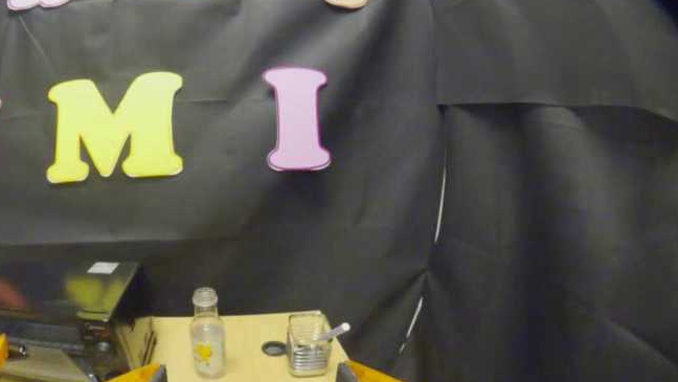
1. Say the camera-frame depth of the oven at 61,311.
I'd say 0.319 metres.
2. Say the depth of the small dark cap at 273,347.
I'd say 0.567 metres.
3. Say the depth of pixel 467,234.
I'd say 0.874 metres.
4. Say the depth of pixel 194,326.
I'd say 0.448 metres.
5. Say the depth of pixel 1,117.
I'd say 0.519 metres.
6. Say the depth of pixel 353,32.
I'd say 0.846 metres.
